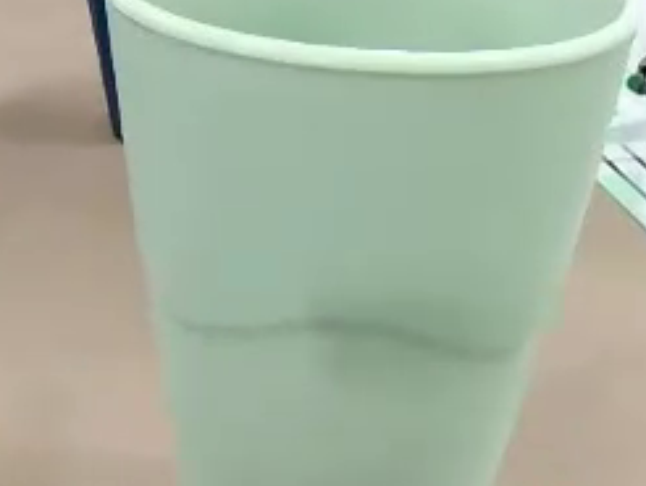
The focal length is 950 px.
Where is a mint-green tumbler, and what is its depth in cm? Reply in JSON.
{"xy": [366, 303], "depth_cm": 13.8}
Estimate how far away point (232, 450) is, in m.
0.171
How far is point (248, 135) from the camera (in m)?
0.126
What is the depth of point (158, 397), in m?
0.300
